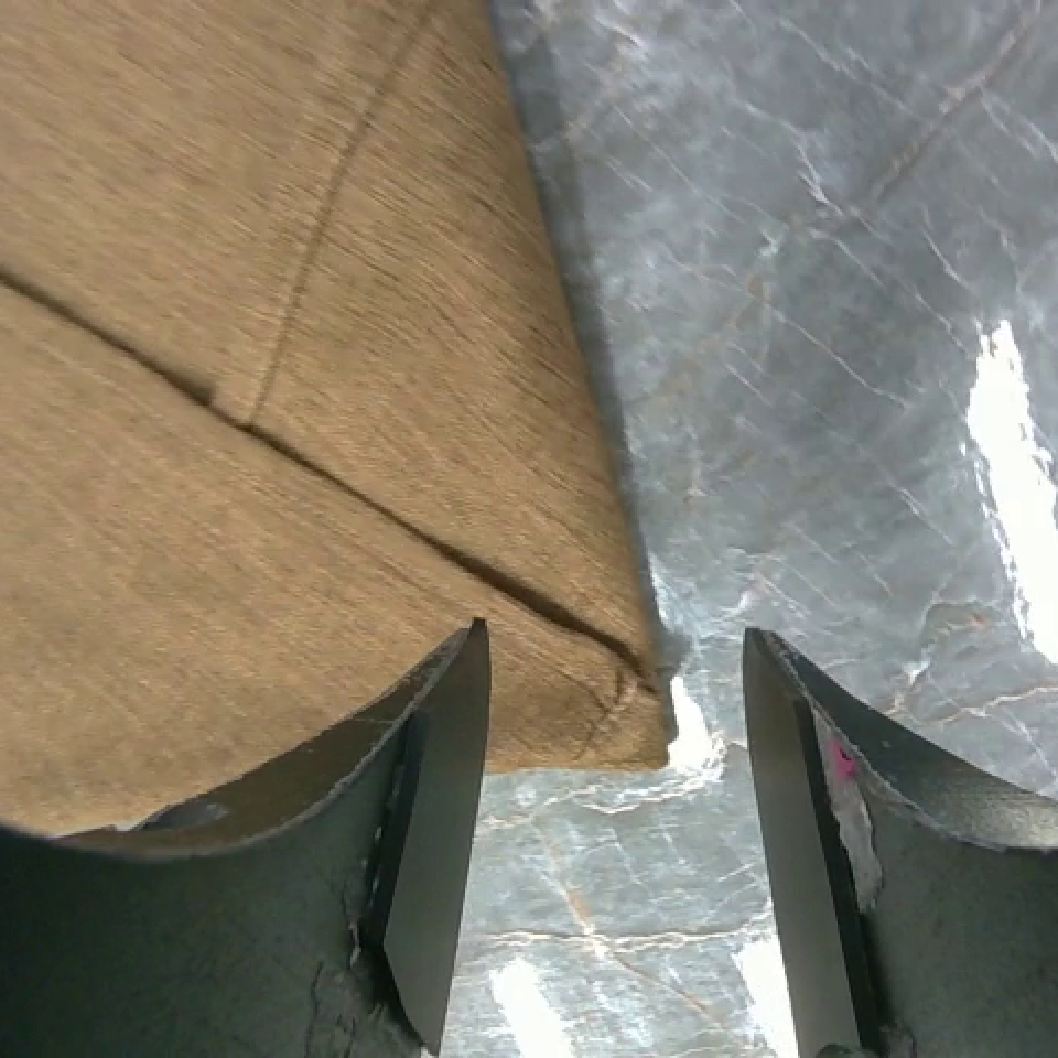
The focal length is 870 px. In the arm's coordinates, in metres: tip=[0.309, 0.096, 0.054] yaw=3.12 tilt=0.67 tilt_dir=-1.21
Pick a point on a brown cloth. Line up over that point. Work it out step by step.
Brown cloth: at (261, 203)
Where the gripper would land: (671, 579)
Offset right in the image ≈ -0.092 m
Offset up in the image ≈ 0.080 m
Image right, in the arm's axes = (cos(yaw), sin(yaw)) = (cos(3.12), sin(3.12)) = (-1.000, 0.022)
Image up, in the arm's axes = (-sin(yaw), cos(yaw)) = (-0.022, -1.000)
Move = offset right * image right + offset up * image up = -0.092 * (-1.000, 0.022) + 0.080 * (-0.022, -1.000) = (0.090, -0.082) m
New position = tip + move = (0.309, 0.096) + (0.090, -0.082) = (0.399, 0.014) m
Distance to move = sqrt(0.090^2 + (-0.082)^2) = 0.122 m
Lined up to begin with (within 0.02 m)? 0.122 >= 0.02, so no
